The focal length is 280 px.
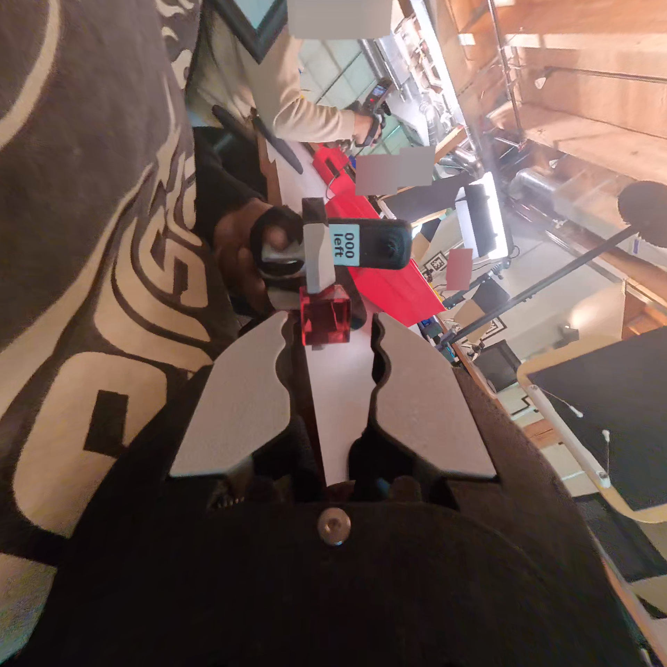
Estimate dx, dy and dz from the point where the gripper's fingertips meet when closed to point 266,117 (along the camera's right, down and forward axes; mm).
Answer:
(-183, -587, 625)

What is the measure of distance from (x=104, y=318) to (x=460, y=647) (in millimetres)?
132

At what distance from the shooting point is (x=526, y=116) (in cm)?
420.1

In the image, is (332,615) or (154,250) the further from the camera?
(154,250)

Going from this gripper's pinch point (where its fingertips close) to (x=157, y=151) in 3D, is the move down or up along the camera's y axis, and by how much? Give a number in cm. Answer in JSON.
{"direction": "up", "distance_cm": 7.4}

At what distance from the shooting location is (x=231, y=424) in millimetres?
73

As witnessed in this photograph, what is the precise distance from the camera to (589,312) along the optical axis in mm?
4624

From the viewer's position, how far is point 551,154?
13.624ft

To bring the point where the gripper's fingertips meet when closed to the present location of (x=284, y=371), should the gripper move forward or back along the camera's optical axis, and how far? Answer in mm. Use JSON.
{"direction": "back", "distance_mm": 48}

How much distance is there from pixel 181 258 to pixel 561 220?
530.1cm

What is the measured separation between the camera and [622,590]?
1.170 metres

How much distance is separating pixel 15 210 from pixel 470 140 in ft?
20.315

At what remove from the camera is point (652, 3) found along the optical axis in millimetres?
2187

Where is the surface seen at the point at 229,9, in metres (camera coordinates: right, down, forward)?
(-0.133, -0.413, 0.357)

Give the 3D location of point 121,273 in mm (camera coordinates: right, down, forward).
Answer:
(-91, -25, 120)

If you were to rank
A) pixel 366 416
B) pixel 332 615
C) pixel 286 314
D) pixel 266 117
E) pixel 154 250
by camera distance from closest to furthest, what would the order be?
pixel 332 615 → pixel 286 314 → pixel 154 250 → pixel 366 416 → pixel 266 117

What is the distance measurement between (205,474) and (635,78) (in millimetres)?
4702

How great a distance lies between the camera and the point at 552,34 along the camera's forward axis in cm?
277.4

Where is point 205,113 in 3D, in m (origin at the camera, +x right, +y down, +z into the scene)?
(-0.372, -0.638, 0.813)

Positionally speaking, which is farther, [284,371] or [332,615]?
[284,371]

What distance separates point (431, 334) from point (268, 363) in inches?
33.61

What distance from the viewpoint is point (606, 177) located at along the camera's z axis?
10.887ft

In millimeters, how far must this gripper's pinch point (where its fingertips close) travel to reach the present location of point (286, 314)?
31

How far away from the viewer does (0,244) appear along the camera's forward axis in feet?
0.199

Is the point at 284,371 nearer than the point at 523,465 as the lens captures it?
No

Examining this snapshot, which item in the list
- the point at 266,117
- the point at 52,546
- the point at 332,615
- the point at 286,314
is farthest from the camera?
the point at 266,117

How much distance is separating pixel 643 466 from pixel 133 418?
2.543 feet
